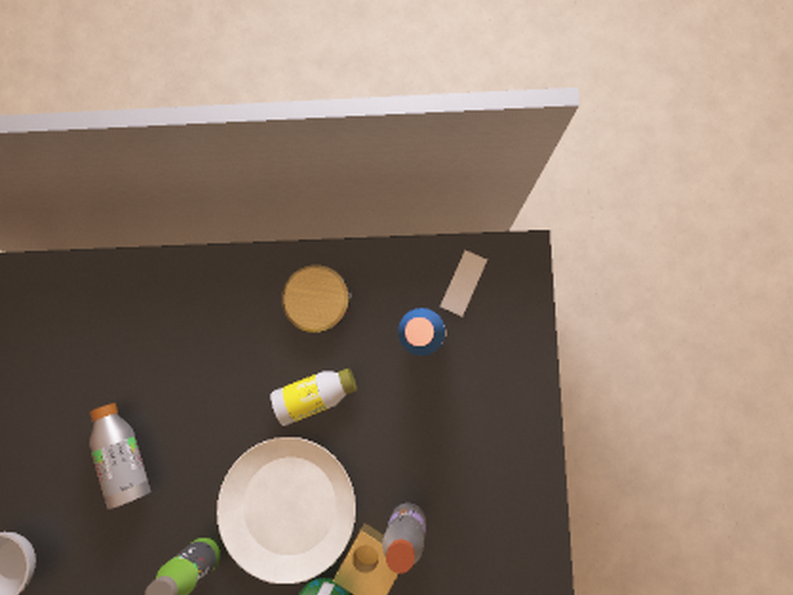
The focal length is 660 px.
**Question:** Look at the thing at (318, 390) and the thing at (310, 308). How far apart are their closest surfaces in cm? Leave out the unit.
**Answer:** 5

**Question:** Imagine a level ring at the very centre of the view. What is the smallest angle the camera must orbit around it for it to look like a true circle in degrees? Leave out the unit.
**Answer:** 6

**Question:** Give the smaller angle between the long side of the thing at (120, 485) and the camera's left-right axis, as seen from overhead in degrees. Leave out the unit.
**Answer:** 69

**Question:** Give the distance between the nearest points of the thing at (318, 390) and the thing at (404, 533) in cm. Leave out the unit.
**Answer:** 15

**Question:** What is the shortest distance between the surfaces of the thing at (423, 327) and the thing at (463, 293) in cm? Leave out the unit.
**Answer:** 1

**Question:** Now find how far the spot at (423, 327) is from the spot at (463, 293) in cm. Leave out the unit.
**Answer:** 17

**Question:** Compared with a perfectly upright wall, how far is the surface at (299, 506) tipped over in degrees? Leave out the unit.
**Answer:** 90

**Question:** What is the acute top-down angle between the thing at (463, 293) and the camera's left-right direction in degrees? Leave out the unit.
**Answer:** 65

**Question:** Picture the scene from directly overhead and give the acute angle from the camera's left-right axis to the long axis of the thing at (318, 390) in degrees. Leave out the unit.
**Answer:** 21

